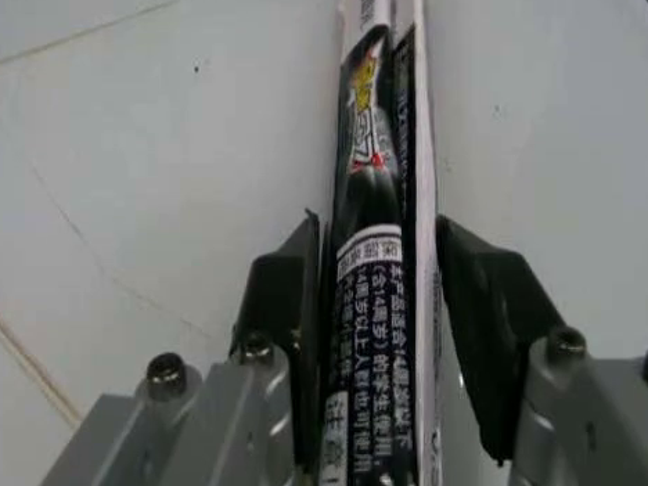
Q: Range to the flat wrapper at <377, 230> (m)? Leave out the unit.
A: 0.124
Q: depth from camera for the surface at <276, 445>
[m] Leave out the unit.
A: 0.092
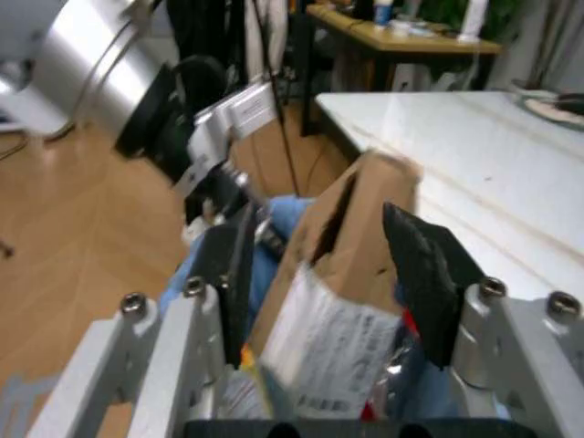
Q: Range to the surface at <447, 122> (m)? Leave out the unit.
A: 0.680
Q: depth from camera for the torn cardboard box at <351, 220>
[m] Leave out the unit.
A: 0.200
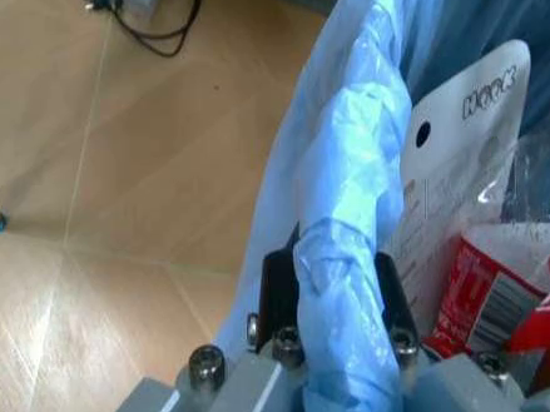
Q: Range to the surface at <4, 372> (m)? Leave out the unit.
A: 0.761
Q: depth from camera for the surface at <53, 150>
[m] Leave out the unit.
A: 0.898
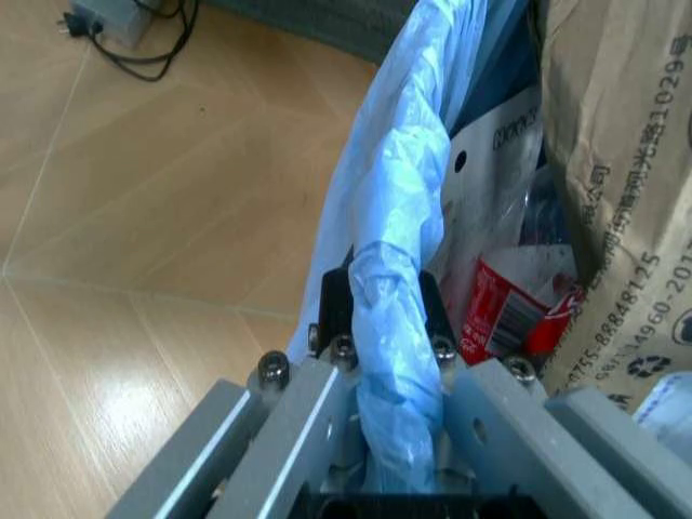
Q: Range to the surface at <269, 302> (m)? Leave out the unit.
A: 0.730
Q: depth from camera for the surface at <228, 37>
[m] Leave out the unit.
A: 0.920
